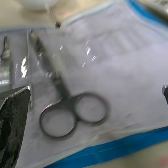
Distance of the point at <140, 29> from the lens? 8.2in
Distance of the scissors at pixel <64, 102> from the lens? 5.3in
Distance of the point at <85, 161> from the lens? 4.2in
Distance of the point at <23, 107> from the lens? 3.5in
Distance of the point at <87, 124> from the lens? 4.8in
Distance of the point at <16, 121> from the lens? 3.1in
